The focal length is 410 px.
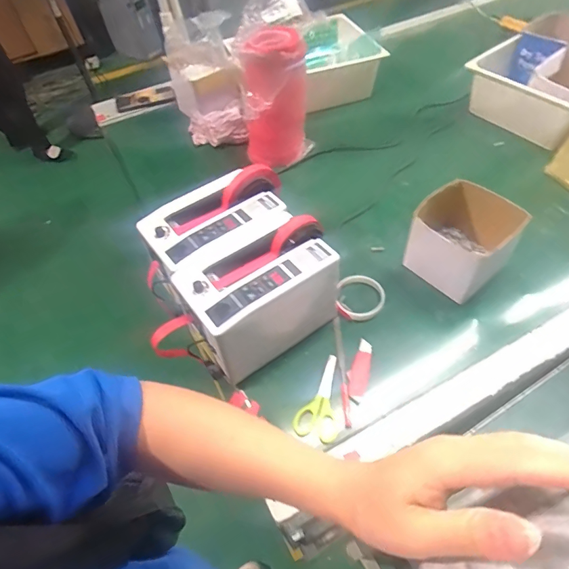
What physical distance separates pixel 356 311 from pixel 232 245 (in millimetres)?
242

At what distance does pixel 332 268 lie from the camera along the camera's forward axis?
0.578m

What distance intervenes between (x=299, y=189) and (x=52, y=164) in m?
1.800

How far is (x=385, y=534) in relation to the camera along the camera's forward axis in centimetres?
20.0

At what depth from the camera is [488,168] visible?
902 mm

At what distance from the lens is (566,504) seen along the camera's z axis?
8.81 inches

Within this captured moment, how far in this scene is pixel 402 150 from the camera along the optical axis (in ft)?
3.069

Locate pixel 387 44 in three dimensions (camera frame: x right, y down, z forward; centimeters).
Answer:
(27.5, -64.4, 108.9)

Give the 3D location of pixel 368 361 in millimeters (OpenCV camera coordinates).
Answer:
(127, 116, 614)

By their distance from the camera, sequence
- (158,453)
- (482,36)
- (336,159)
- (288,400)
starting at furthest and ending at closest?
1. (482,36)
2. (336,159)
3. (288,400)
4. (158,453)

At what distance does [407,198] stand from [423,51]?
537 millimetres

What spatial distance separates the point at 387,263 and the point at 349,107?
0.554m

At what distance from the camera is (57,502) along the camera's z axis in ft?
0.821

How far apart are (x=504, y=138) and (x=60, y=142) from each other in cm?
235.7

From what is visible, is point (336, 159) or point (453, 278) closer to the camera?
point (453, 278)

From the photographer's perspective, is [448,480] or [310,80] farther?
[310,80]

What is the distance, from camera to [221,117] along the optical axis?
0.992 m

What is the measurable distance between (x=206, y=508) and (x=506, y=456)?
1092mm

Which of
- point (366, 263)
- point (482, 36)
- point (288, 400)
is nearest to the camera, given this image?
point (288, 400)

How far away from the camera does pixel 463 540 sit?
18.1cm

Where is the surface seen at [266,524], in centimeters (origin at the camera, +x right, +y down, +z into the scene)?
(-4.9, 64.9, 109.7)

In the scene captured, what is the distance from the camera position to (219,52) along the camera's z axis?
1.033 metres

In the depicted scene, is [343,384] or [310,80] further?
[310,80]
